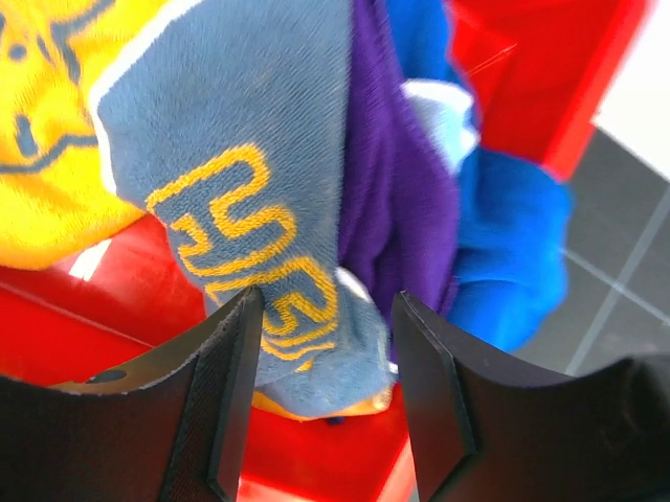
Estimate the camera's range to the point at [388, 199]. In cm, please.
About 15.9 cm

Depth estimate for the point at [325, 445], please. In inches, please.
About 8.5 in

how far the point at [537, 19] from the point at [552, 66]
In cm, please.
About 3.6 cm

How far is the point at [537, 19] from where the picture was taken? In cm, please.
About 22.0 cm

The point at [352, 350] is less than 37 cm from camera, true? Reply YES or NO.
YES

